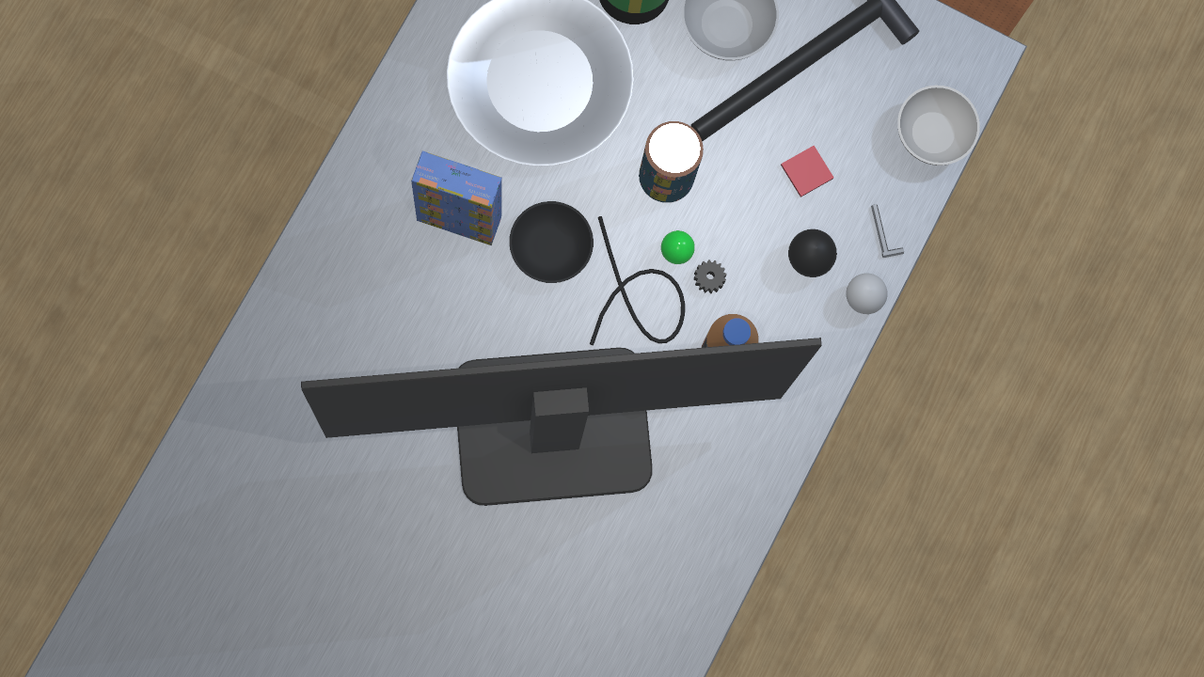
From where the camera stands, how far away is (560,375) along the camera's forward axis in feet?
7.098

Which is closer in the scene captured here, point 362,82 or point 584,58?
point 584,58

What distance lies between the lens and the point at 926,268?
3.315 meters

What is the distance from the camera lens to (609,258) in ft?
8.371

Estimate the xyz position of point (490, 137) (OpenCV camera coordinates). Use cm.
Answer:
(-13.1, -23.7, 255.8)

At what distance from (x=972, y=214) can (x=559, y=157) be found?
997mm

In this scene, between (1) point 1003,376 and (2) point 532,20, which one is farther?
(1) point 1003,376

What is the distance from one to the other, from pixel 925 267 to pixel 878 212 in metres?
0.760

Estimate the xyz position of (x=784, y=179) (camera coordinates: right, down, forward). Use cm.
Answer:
(21.8, -19.0, 258.5)

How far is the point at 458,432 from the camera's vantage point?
249.7cm

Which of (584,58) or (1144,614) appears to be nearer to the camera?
(584,58)

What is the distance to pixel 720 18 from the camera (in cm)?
261.6

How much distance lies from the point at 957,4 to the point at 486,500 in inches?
50.05

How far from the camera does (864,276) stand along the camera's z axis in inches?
99.34

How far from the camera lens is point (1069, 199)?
334.8cm

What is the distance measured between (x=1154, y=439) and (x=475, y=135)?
4.216 ft

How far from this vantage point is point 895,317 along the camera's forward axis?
3.298 meters

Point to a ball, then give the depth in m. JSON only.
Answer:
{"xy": [677, 247], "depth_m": 2.521}

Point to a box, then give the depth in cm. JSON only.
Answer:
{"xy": [457, 197], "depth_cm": 238.4}
